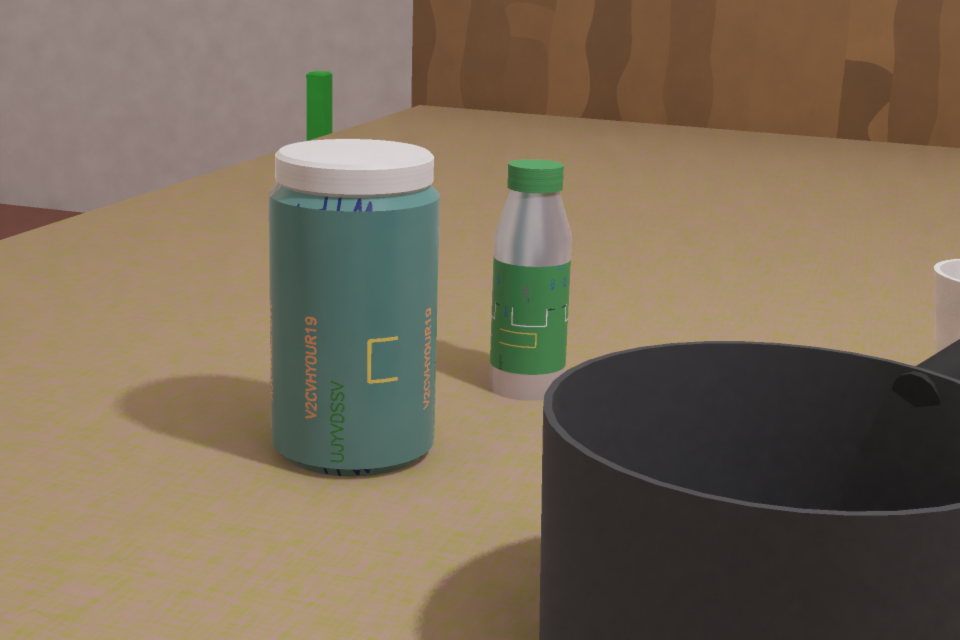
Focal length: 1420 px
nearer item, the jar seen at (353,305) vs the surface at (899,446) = the surface at (899,446)
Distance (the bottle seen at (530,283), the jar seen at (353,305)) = 14.8 centimeters
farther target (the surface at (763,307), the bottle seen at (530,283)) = the surface at (763,307)
